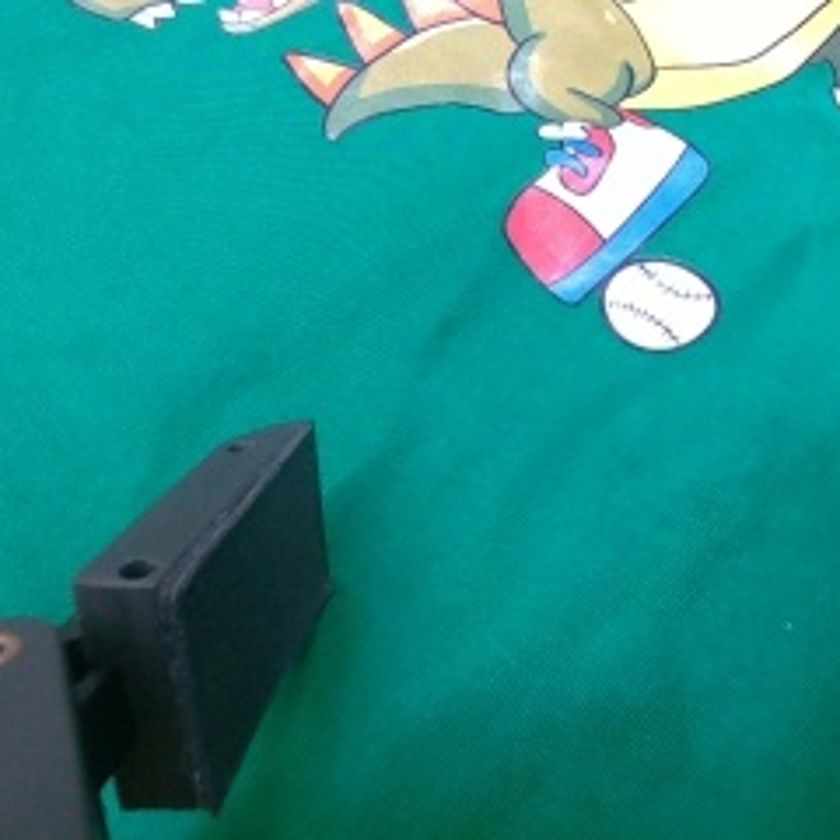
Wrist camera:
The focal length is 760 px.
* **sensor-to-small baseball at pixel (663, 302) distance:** 0.13 metres.
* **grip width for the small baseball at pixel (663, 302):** 0.02 metres.
